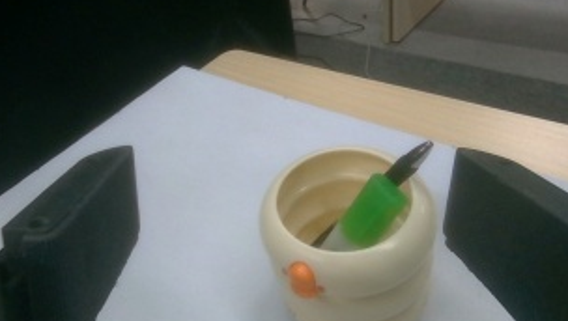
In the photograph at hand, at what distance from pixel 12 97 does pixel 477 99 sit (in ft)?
4.732

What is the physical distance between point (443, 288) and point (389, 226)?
0.312 ft

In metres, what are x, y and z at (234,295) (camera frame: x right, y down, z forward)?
(-0.039, 0.104, 0.315)

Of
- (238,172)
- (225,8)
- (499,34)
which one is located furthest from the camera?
(499,34)

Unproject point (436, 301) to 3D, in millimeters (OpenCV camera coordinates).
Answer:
(103, 96, 290)

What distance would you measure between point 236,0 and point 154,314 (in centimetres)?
122.2

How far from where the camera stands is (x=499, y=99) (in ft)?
4.852

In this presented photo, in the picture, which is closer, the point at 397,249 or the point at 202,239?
the point at 397,249

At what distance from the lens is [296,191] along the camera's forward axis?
27.7cm

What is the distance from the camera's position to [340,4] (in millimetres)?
2242

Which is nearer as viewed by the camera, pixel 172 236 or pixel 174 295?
pixel 174 295

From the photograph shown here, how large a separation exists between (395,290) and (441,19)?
198.3 centimetres

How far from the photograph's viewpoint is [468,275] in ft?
0.986

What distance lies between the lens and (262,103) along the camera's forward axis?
19.45 inches

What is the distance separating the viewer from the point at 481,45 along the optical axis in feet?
5.676

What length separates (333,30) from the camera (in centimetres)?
203.3

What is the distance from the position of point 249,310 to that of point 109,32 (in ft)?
2.817

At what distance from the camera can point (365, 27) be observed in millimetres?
2008

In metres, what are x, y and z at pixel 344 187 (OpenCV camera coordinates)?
(0.041, 0.018, 0.285)

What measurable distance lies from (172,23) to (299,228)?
97.5 centimetres

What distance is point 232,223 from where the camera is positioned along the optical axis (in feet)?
1.203

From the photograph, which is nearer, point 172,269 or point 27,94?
point 172,269

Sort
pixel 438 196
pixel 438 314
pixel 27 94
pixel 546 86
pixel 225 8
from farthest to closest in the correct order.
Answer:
1. pixel 546 86
2. pixel 225 8
3. pixel 27 94
4. pixel 438 196
5. pixel 438 314
